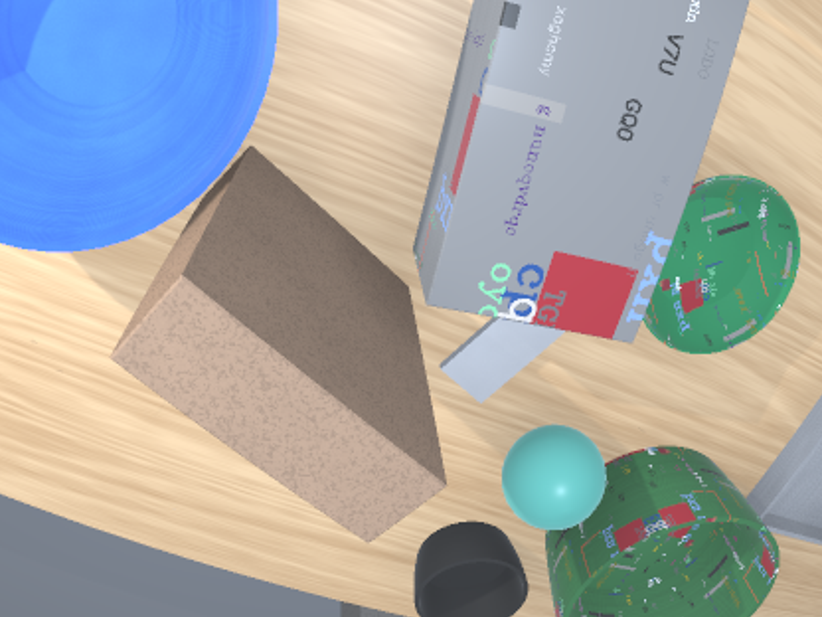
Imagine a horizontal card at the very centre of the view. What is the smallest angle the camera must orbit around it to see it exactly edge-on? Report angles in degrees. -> about 63°
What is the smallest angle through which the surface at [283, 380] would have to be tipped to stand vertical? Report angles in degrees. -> about 90°
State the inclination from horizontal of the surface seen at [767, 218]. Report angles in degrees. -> about 44°
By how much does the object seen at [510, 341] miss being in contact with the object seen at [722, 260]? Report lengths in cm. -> about 3.6cm
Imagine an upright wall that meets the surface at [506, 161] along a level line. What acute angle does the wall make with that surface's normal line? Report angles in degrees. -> about 0°
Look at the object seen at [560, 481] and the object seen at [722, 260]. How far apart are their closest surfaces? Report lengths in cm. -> about 6.4cm
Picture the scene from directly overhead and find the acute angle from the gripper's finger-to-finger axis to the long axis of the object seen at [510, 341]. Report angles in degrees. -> about 48°
